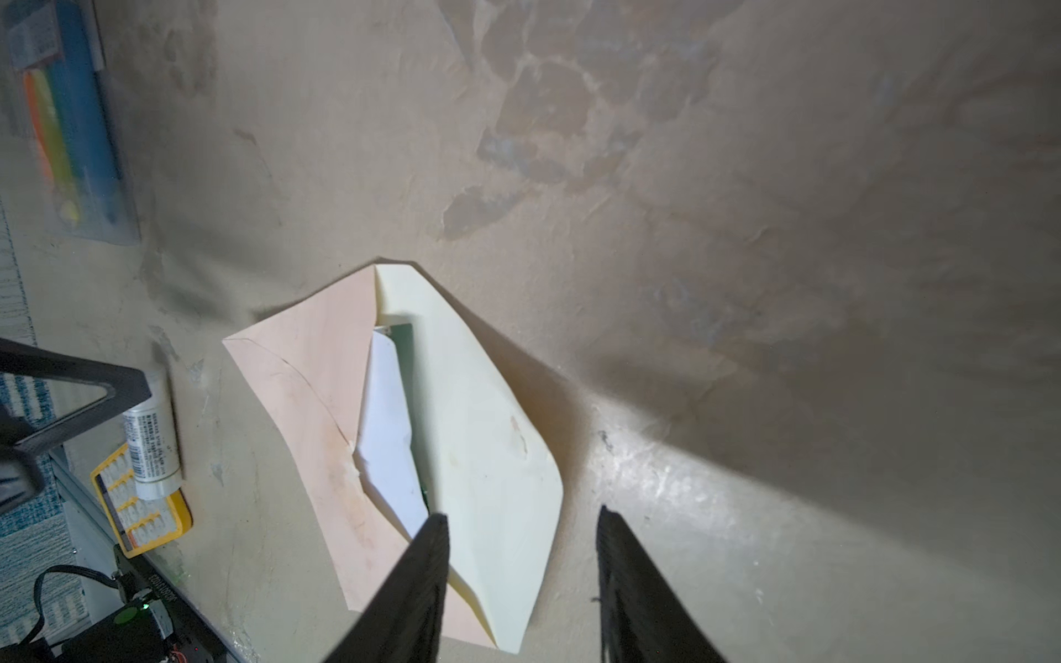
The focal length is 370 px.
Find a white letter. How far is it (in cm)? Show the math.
Pixel: (386, 436)
Opposite edges: (368, 365), (400, 532)
Apparent size = sqrt((400 - 368)^2 + (532 - 365)^2) = 170 px
Real size ≈ 7.6 cm
Distance = focal length * real size / apparent size = 370 * 7.6 / 170 = 16.5 cm
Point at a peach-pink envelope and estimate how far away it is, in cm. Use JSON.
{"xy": [305, 403], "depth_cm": 19.6}
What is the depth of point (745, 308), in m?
0.097
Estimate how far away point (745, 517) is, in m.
0.107
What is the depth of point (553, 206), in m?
0.115
